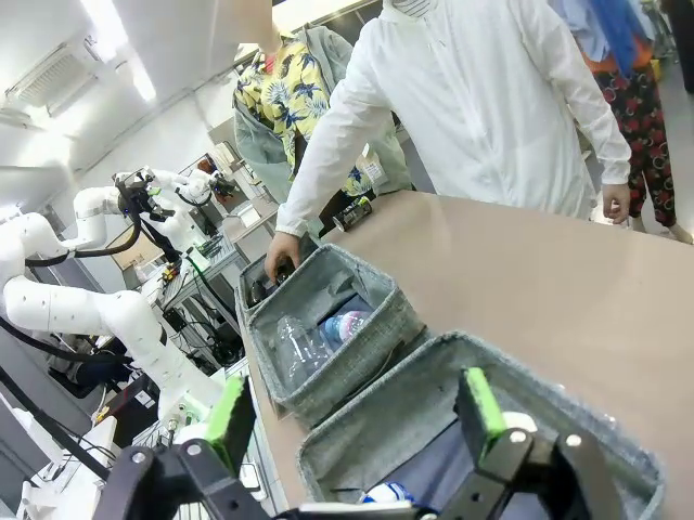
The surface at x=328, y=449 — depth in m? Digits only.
0.38
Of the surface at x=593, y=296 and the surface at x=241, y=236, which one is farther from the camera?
surface at x=241, y=236
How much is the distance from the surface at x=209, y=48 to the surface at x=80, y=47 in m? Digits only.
2.11
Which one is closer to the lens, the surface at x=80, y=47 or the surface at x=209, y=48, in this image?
surface at x=80, y=47
